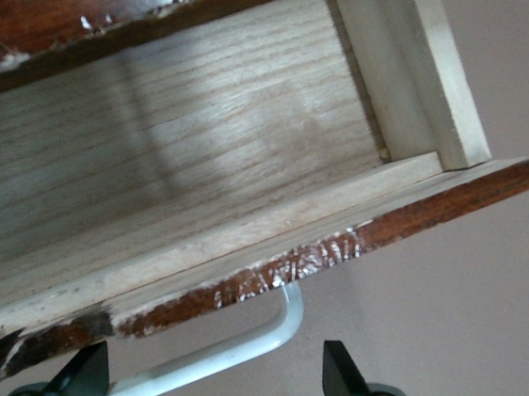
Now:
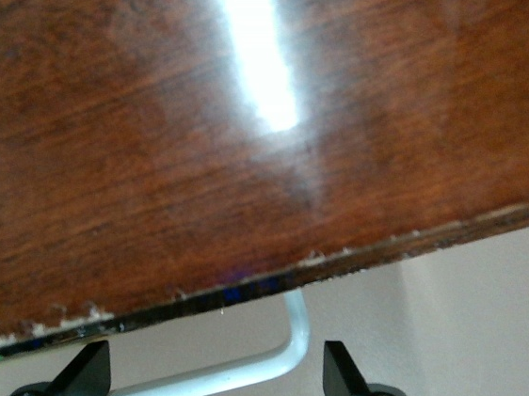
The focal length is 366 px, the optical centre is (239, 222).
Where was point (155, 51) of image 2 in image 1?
out of view
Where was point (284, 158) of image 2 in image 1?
out of view
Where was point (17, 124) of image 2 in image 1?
out of view
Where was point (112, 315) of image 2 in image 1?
[27, 55]
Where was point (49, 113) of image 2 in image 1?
out of view
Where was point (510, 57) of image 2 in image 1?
out of view
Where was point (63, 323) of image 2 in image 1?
out of view
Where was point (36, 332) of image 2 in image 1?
out of view
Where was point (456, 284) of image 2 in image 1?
hidden
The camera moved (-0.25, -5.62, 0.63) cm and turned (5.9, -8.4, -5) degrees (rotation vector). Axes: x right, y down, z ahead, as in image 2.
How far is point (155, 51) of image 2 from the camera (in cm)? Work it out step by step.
Match in image 1: out of view, so can't triangulate
Depth by eye ≈ 9.3 cm
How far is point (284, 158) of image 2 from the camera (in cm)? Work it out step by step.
Match in image 1: out of view, so can't triangulate
Depth by eye ≈ 8.8 cm
